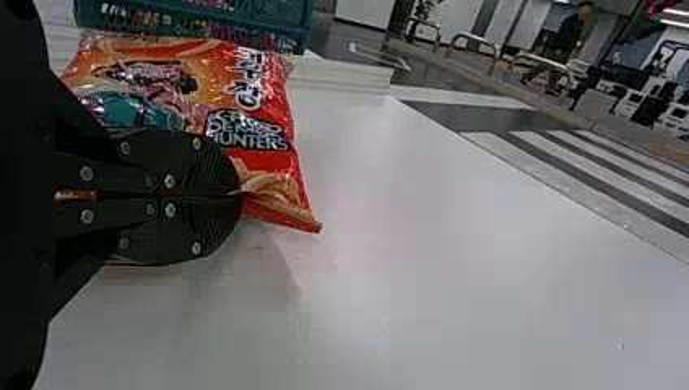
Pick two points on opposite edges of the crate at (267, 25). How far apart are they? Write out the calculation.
True span ≈ 29.2 cm
Edge pixels: (80, 26), (307, 26)
Apparent span = 307 - 80 = 227 px
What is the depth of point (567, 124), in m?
5.334
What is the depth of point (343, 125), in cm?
43.7
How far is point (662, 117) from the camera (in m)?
6.826
